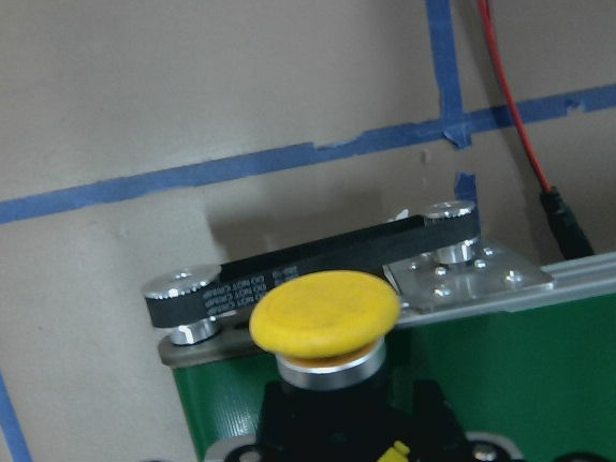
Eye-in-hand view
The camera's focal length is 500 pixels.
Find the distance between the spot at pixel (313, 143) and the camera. 0.220m
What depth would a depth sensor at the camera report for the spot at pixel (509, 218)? 0.227m
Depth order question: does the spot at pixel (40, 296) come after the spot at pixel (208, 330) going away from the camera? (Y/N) Y
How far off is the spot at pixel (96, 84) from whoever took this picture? 0.214m
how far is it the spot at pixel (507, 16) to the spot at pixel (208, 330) 0.175m
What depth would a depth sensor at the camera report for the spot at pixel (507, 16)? 0.208m
